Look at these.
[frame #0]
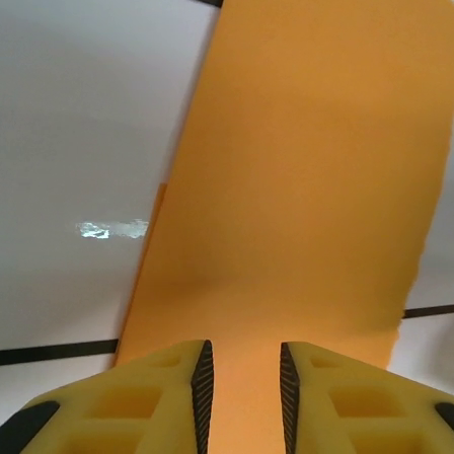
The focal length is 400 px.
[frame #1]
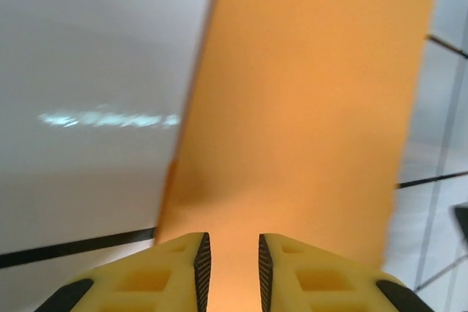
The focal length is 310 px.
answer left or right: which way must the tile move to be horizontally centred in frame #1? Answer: left
